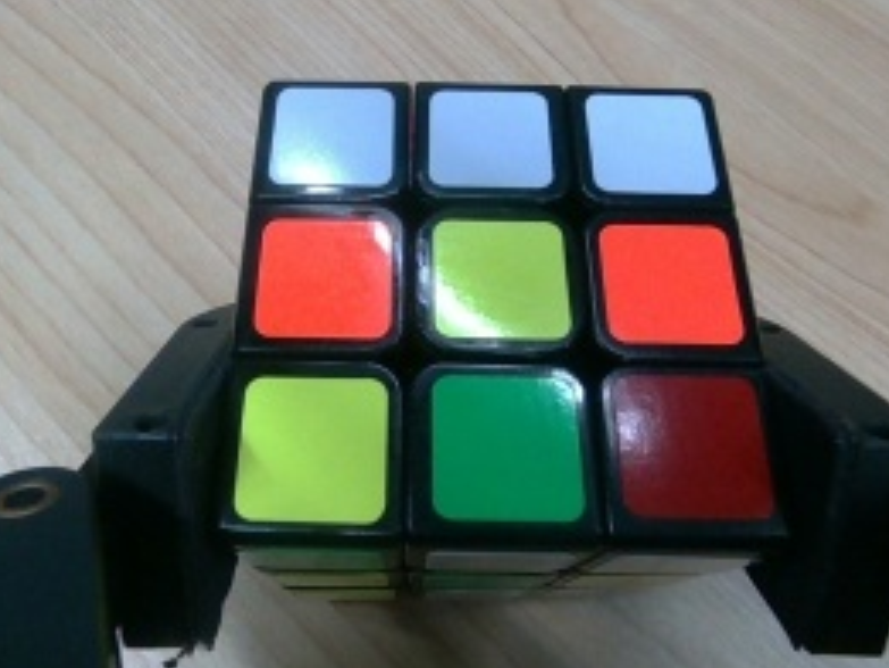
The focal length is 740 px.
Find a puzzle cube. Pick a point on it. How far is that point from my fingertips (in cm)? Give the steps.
Where the fingertips would meet: pixel (459, 366), depth: about 11.2 cm
Puzzle cube: pixel (498, 308), depth: about 7.7 cm
Forward = object depth - fingertip depth = 7.7 - 11.2 = -3.5 cm
Right of the fingertips: about 0.1 cm
Down from the fingertips: about -0.8 cm
Total distance = sqrt(forward^2 + right^2 + down^2) = sqrt((-3.5)^2 + 0.1^2 + (-0.8)^2) = 3.6 cm
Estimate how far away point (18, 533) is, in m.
0.061
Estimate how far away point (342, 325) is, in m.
0.076
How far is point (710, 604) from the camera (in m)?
0.127
